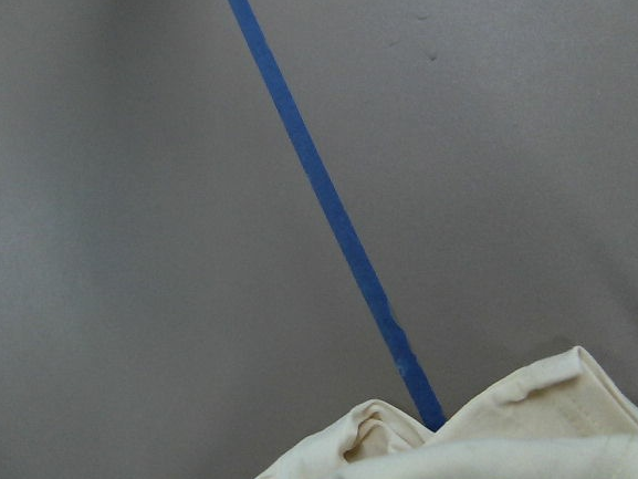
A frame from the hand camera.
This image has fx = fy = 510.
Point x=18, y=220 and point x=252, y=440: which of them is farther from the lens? point x=18, y=220
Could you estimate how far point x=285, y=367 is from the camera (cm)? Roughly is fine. 25
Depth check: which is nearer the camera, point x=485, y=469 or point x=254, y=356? point x=485, y=469
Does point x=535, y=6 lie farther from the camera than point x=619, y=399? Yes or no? yes
